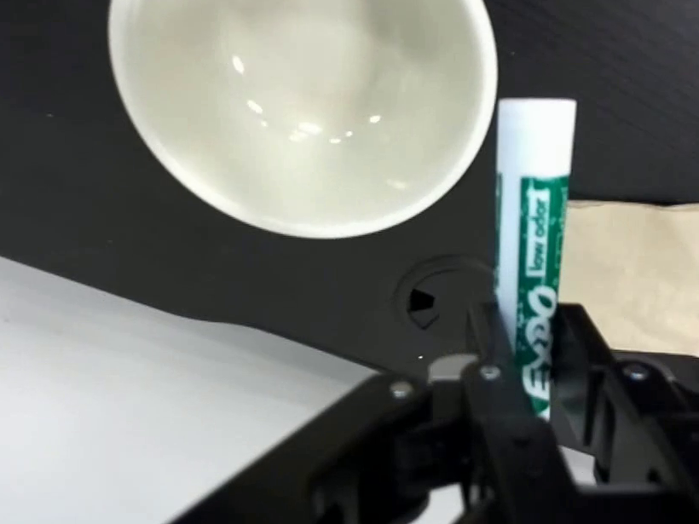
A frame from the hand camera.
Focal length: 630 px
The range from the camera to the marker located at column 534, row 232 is 14.8 centimeters.
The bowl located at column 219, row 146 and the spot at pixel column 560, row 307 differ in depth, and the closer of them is the spot at pixel column 560, row 307.
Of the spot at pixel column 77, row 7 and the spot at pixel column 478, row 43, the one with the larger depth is the spot at pixel column 77, row 7.
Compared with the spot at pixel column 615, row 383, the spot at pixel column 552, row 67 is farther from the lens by 14.7 centimeters.
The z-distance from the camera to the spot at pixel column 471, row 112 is 21.9 centimeters.
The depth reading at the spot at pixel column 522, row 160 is 14.4 centimeters.
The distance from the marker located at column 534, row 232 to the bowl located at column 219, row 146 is 13.5 centimeters.
